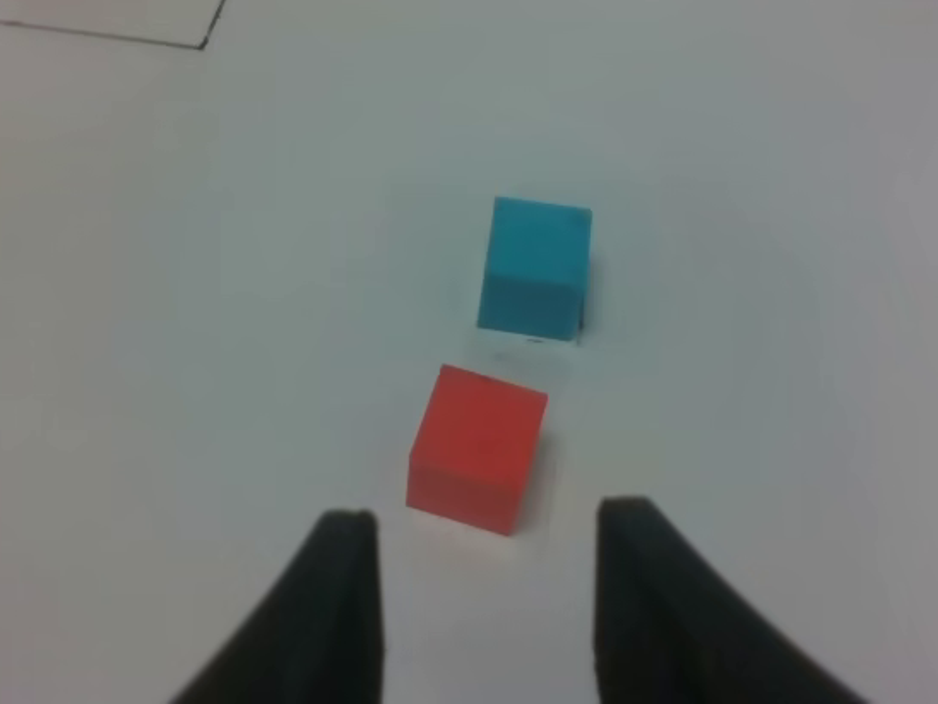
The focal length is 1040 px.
The sideways correction needed to align the end effector with the cyan-blue cube at [536, 266] is 4.3 cm to the right.
The lateral correction needed for the red cube at [478, 447] is to the right.
The forward offset of the cyan-blue cube at [536, 266] from the gripper's fingertips along the gripper's pointing direction is 28.3 cm.
